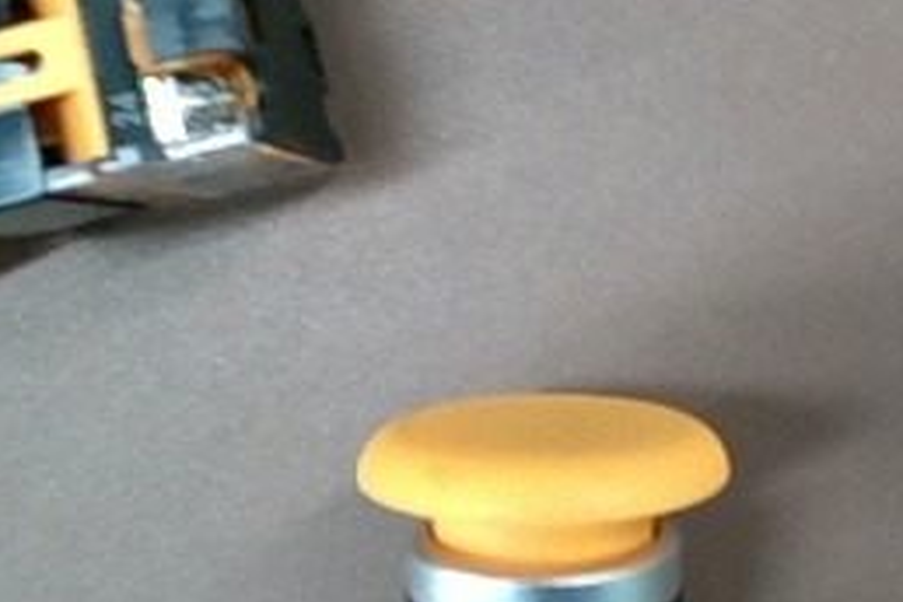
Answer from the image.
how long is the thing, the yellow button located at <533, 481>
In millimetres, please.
37 millimetres.
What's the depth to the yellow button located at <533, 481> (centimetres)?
13.6 centimetres.
